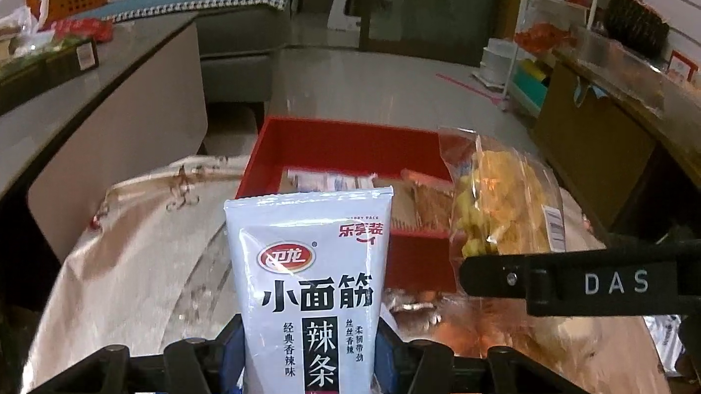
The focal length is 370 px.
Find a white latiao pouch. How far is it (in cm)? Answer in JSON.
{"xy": [306, 254], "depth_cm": 13.8}
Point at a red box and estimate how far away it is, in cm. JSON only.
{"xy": [290, 143], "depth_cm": 41.4}
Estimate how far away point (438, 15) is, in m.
1.538
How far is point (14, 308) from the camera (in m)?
0.302
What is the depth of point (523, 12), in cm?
101.5
